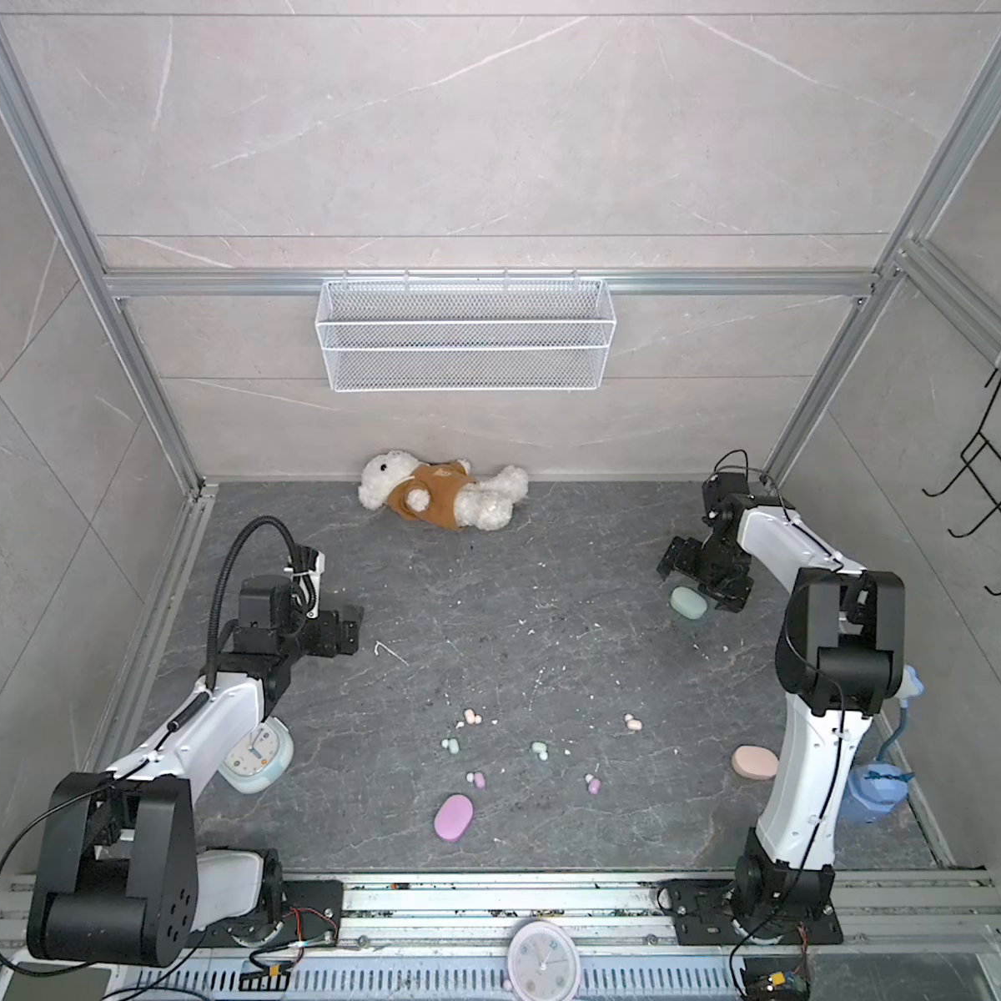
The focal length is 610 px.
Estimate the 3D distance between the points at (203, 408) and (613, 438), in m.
0.787
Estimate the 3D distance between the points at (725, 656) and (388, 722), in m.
0.550
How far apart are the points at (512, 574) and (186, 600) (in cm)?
57.0
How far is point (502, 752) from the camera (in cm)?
88.2
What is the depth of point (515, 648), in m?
0.991
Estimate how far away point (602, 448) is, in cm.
121.5
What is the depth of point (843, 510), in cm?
106.6
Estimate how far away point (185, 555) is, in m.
1.145
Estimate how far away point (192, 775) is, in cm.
47.4
